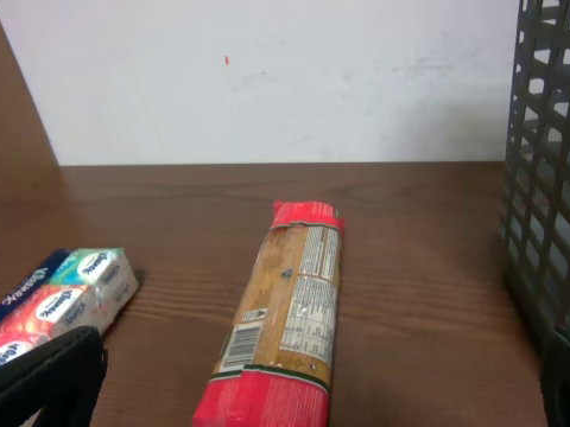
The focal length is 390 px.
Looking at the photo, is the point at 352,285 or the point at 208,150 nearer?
the point at 352,285

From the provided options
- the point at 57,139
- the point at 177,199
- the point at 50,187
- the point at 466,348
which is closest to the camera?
the point at 466,348

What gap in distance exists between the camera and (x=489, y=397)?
0.284 feet

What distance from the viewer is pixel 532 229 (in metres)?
0.278

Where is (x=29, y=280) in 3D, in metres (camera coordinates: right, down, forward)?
(-0.222, 0.058, 0.335)

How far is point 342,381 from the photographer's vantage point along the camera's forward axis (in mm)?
291

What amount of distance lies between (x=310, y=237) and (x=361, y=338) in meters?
0.113

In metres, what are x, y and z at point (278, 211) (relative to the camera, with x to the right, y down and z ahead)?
(-0.007, -0.002, 0.453)

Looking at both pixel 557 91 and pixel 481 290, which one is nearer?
pixel 557 91

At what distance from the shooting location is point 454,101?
0.545 metres

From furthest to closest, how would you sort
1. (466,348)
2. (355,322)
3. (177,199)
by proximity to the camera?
1. (177,199)
2. (355,322)
3. (466,348)

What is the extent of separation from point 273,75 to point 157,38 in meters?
0.179

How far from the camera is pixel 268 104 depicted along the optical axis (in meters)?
0.592

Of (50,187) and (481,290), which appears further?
(50,187)

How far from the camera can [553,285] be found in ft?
0.840

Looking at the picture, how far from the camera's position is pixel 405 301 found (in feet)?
1.162

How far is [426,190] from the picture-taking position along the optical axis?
1.722ft

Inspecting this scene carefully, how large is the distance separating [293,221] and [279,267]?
7.4cm

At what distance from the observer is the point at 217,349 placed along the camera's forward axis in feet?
1.071

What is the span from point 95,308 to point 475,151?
54.3 cm

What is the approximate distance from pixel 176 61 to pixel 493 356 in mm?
597

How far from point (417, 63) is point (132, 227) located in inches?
17.48

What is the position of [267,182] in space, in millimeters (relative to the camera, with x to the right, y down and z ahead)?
(-26, -48, 588)
